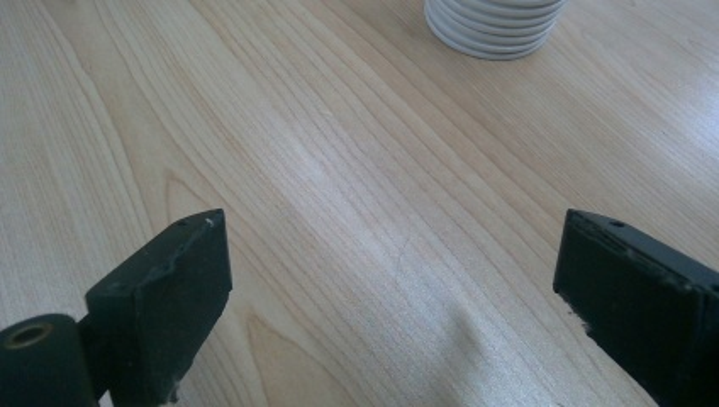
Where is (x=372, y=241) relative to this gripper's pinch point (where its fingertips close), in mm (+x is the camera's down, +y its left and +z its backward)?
(9, 4, -33)

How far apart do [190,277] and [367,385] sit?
74mm

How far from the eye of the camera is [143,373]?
6.1 cm

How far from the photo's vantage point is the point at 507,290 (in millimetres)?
138

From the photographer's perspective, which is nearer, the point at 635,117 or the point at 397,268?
the point at 397,268

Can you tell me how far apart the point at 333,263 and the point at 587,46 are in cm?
19.0

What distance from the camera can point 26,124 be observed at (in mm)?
166

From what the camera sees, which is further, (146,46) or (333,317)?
(146,46)

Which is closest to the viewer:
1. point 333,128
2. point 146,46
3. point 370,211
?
point 370,211

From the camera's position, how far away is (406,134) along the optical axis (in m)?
0.171

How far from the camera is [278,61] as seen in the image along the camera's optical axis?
0.191m

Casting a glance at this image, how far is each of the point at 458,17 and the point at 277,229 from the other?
0.457ft

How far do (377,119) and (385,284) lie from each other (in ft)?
0.260

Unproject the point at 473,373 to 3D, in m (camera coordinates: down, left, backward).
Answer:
(0.058, -0.039, -0.124)

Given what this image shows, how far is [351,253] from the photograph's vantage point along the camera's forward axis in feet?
0.468

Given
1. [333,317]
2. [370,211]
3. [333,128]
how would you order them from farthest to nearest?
[333,128], [370,211], [333,317]

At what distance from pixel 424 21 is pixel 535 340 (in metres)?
0.175

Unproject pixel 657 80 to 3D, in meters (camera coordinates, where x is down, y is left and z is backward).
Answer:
(-0.065, -0.159, -0.195)

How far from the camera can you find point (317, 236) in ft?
0.478

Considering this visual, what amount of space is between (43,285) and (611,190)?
0.230 meters

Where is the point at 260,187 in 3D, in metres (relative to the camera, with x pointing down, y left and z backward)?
(-0.007, 0.041, -0.155)

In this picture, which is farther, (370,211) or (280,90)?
(280,90)

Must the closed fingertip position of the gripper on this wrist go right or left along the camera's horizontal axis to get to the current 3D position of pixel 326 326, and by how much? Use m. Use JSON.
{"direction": "left", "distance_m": 0.020}

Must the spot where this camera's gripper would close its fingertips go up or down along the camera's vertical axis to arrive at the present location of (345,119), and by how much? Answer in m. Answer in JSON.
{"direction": "up", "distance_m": 0.046}

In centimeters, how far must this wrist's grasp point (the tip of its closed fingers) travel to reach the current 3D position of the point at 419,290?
3.8

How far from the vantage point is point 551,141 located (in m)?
0.173

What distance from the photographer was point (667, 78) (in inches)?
7.74
